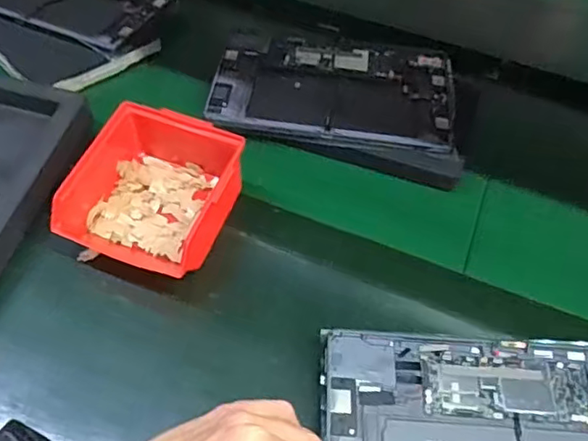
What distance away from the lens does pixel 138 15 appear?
2.199 feet

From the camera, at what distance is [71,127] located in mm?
536

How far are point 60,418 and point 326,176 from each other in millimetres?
310

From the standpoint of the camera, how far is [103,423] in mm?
414

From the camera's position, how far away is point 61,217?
1.524ft

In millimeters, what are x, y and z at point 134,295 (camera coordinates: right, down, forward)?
(-133, 62, 475)

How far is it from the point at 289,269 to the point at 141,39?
13.43 inches

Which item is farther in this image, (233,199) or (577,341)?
(233,199)

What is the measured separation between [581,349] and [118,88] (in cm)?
50.3

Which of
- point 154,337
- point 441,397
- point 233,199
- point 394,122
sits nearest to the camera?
point 441,397

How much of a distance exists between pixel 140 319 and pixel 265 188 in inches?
6.55

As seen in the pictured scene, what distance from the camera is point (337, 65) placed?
644mm

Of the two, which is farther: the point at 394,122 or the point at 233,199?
the point at 394,122

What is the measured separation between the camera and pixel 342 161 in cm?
57.1

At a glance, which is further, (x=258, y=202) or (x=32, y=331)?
(x=258, y=202)

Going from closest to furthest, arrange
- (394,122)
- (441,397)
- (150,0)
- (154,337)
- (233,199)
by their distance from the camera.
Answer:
(441,397)
(154,337)
(233,199)
(394,122)
(150,0)

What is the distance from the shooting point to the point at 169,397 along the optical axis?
1.407ft

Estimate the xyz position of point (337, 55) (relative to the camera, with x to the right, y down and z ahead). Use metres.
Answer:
(0.050, -0.188, 0.656)

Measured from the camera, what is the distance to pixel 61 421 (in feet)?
1.350

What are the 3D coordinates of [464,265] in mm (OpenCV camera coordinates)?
(154, 40, 521)

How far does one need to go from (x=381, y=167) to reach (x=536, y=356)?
22.6 cm

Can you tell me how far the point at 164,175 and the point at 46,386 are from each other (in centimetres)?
20.9

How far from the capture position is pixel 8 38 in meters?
0.636
